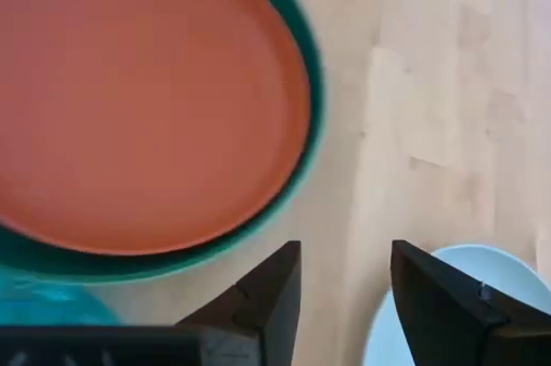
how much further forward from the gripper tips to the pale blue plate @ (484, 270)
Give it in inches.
5.9 inches along the approach axis.
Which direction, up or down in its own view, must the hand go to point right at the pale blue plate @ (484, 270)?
In the picture, down.
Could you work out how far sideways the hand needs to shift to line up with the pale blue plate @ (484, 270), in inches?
I'd say 5.2 inches to the right.
